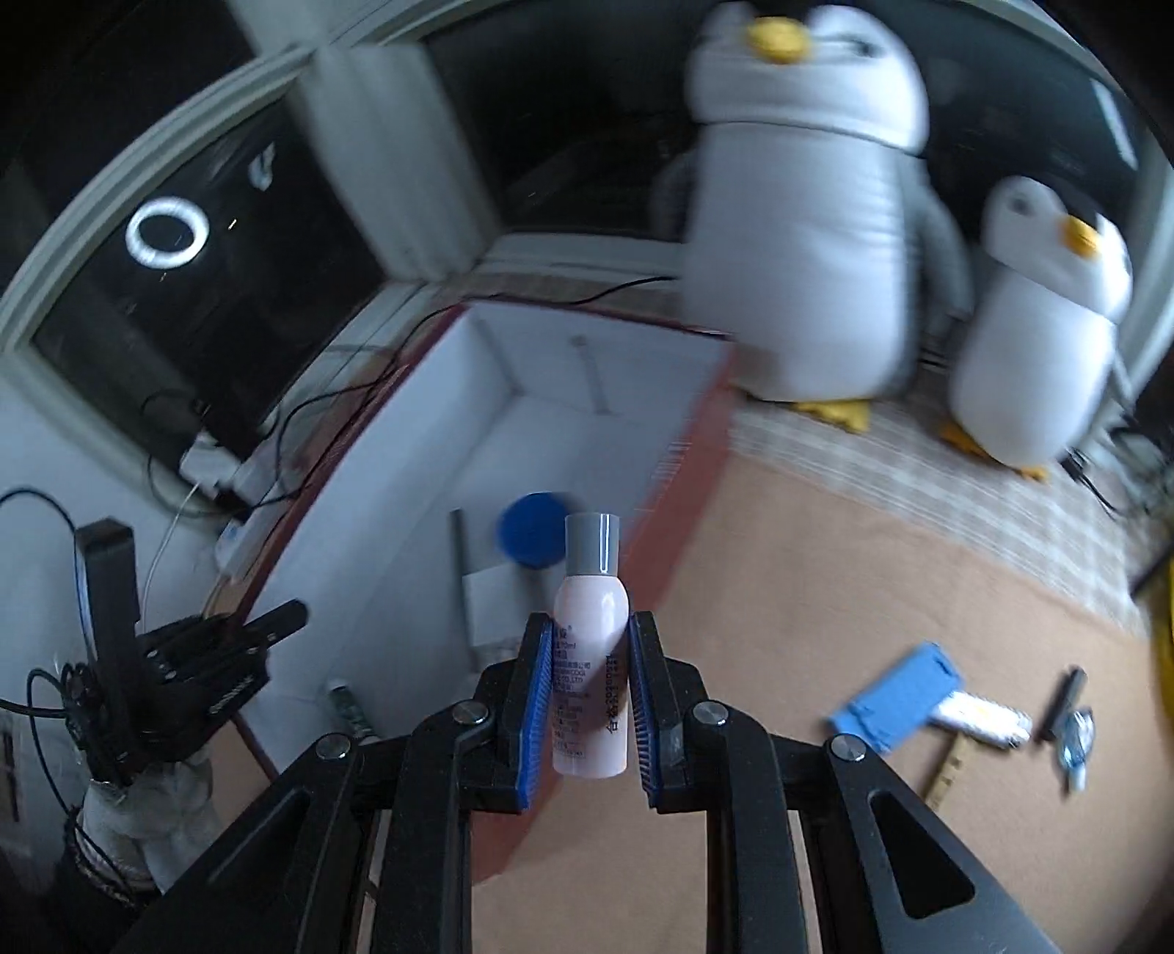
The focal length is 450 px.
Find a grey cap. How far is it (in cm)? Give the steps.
Location: (593, 534)
Endpoints: (592, 512), (592, 574)
Apparent size = 574 − 512 = 62 px
Physical size ≈ 1.6 cm
Depth = focal length × physical size / apparent size = 450 × 1.6 / 62 = 11.6 cm
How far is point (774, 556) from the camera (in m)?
0.254
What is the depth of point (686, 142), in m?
0.287
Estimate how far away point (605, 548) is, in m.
0.118
